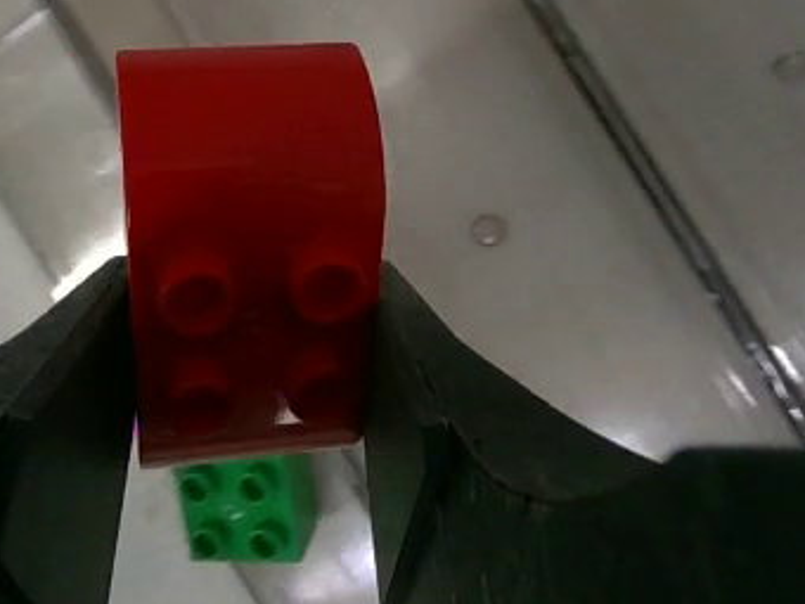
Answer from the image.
- Panning which way, left or right, would be sensible if you want the green brick at (256, 508) centred in the shot?
= left
- For the quickest grab of the green brick at (256, 508), should the gripper parked at the right or left edge of the picture be used?
= left
- Would the red brick at (247, 238) need a longer hook than the green brick at (256, 508) to pull it in to the camera?
= no
